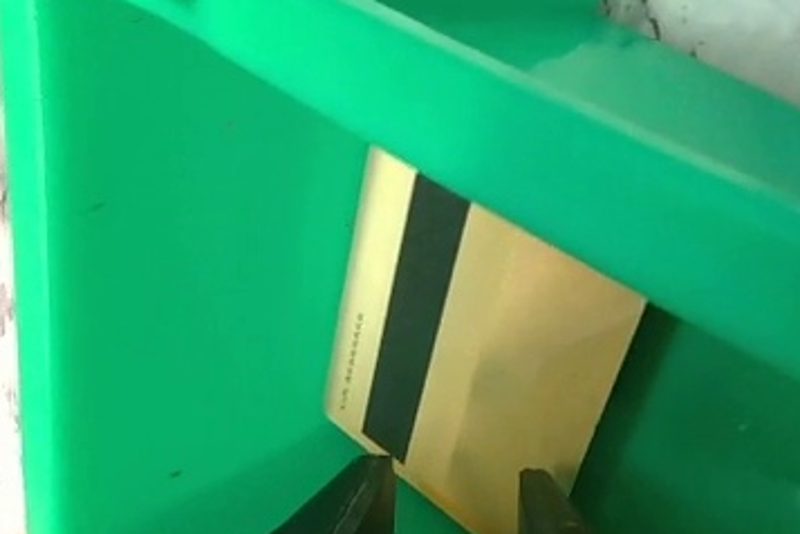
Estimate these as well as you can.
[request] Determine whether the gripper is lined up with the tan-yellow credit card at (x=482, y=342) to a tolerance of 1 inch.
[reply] Yes
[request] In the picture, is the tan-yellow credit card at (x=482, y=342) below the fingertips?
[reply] No
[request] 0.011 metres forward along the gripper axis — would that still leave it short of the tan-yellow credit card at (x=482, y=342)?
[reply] Yes
